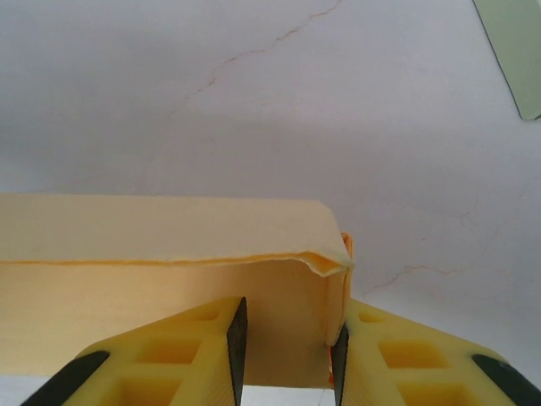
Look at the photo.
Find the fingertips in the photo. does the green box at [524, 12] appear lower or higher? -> Higher.
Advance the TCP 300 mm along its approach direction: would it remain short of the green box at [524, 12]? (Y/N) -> N.
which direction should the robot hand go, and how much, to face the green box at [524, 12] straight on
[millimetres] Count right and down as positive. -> (132, -74)
